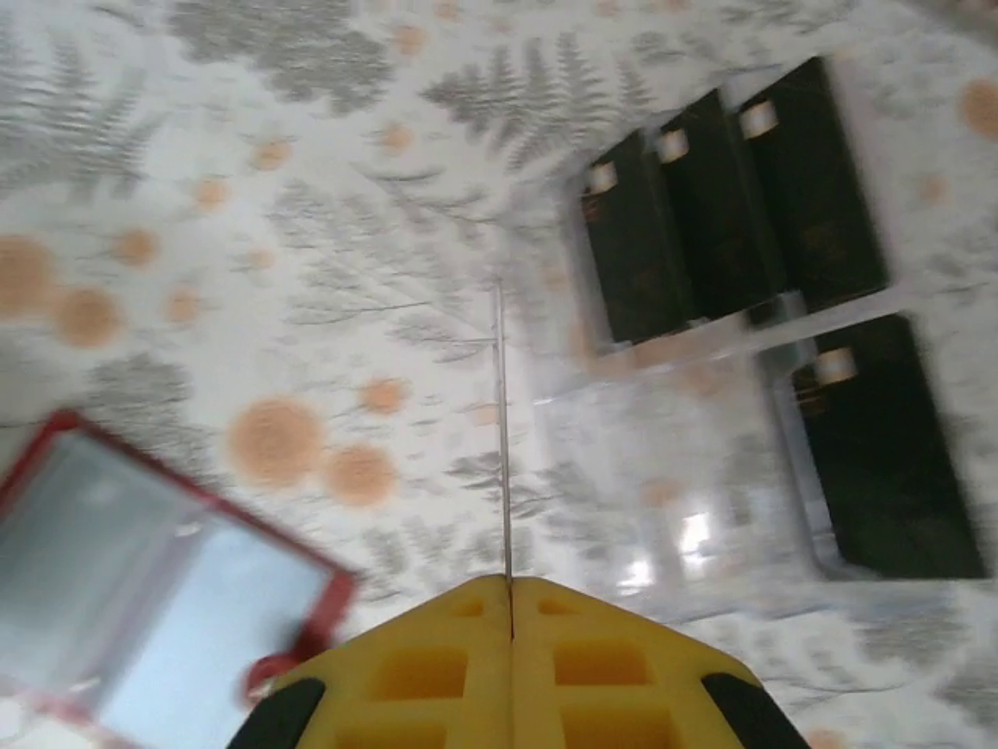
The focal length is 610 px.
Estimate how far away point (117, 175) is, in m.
0.294
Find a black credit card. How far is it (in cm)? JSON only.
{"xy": [895, 498], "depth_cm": 20.0}
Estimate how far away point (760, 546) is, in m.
0.293
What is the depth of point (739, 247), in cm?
22.1
